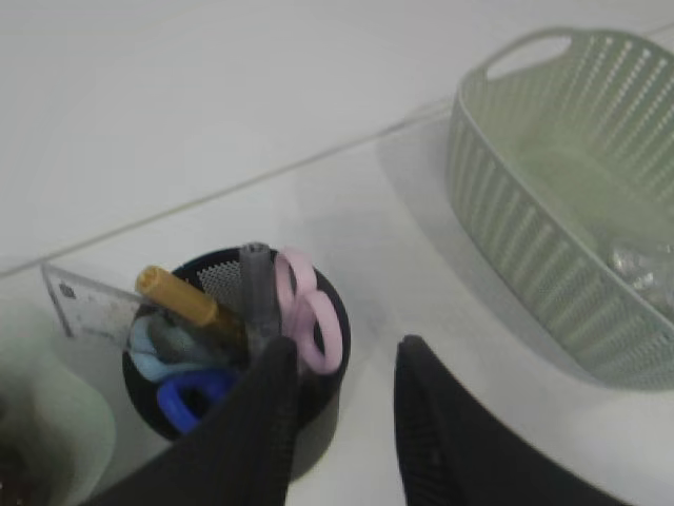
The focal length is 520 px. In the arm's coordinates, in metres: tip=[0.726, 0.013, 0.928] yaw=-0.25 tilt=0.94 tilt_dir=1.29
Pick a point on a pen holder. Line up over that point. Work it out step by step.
Pen holder: at (316, 405)
Where the gripper would land: (327, 481)
Offset right in the image ≈ -0.007 m
Offset up in the image ≈ 0.012 m
Image right, in the arm's axes = (cos(yaw), sin(yaw)) = (cos(-0.25), sin(-0.25)) = (0.969, -0.247)
Image up, in the arm's axes = (-sin(yaw), cos(yaw)) = (0.247, 0.969)
Move = offset right · image right + offset up · image up = -0.007 · (0.969, -0.247) + 0.012 · (0.247, 0.969) = (-0.004, 0.013) m
Goal = tip + move = (0.726, 0.013) + (-0.004, 0.013) = (0.722, 0.026) m
Distance to move = √((-0.004)² + 0.013²) = 0.014 m
Lined up to begin with (within 0.02 m)? 0.014 < 0.02, so yes
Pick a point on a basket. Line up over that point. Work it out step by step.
Basket: at (526, 211)
Where the gripper would land: (327, 481)
Offset right in the image ≈ 0.096 m
Offset up in the image ≈ 0.114 m
Image right, in the arm's axes = (cos(yaw), sin(yaw)) = (cos(-0.25), sin(-0.25)) = (0.969, -0.247)
Image up, in the arm's axes = (-sin(yaw), cos(yaw)) = (0.247, 0.969)
Move = offset right · image right + offset up · image up = 0.096 · (0.969, -0.247) + 0.114 · (0.247, 0.969) = (0.121, 0.087) m
Goal = tip + move = (0.726, 0.013) + (0.121, 0.087) = (0.847, 0.100) m
Distance to move = √(0.121² + 0.087²) = 0.149 m
Lined up to begin with (within 0.02 m)? 0.149 ≥ 0.02, so no
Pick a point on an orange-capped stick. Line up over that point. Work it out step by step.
Orange-capped stick: at (179, 302)
Where the gripper would land: (327, 481)
Offset right in the image ≈ -0.059 m
Offset up in the image ≈ 0.046 m
Image right, in the arm's axes = (cos(yaw), sin(yaw)) = (cos(-0.25), sin(-0.25)) = (0.969, -0.247)
Image up, in the arm's axes = (-sin(yaw), cos(yaw)) = (0.247, 0.969)
Move = offset right · image right + offset up · image up = -0.059 · (0.969, -0.247) + 0.046 · (0.247, 0.969) = (-0.046, 0.059) m
Goal = tip + move = (0.726, 0.013) + (-0.046, 0.059) = (0.680, 0.072) m
Distance to move = √((-0.046)² + 0.059²) = 0.075 m
Lined up to begin with (within 0.02 m)? 0.075 ≥ 0.02, so no
